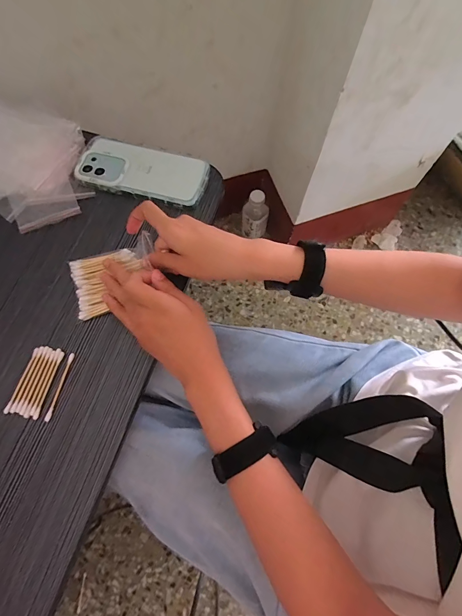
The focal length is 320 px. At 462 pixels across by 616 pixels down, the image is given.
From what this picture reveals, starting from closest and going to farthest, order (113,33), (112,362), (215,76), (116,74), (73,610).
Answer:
(112,362)
(113,33)
(116,74)
(215,76)
(73,610)

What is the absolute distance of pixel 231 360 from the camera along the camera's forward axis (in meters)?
0.373

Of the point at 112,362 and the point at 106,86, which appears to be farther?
the point at 106,86

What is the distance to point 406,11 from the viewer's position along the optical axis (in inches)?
15.66

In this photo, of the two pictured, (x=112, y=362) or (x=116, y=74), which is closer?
(x=112, y=362)

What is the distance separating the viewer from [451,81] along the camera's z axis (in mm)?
549

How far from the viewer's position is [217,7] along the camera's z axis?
0.491m

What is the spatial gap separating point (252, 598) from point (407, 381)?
0.952 ft

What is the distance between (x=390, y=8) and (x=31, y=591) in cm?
71.0

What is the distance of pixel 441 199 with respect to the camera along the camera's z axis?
3.339 feet

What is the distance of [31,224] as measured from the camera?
0.393 m

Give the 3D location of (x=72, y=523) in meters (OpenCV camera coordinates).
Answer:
(-0.142, 0.193, 0.286)

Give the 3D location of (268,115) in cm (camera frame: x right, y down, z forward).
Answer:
(8.2, -41.8, 69.4)

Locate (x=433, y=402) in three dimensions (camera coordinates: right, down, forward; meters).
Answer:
(0.208, 0.098, 0.329)

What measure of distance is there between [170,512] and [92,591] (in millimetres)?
569

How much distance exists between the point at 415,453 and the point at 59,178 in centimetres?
50.6

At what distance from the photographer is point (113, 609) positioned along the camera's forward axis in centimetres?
67.5

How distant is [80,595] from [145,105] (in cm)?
101.1

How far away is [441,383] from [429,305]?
0.109 metres

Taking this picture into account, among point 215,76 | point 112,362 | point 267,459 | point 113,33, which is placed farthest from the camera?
point 215,76

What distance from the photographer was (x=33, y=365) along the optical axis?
1.115 feet

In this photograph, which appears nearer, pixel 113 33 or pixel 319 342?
pixel 319 342

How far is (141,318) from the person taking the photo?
31.0 cm
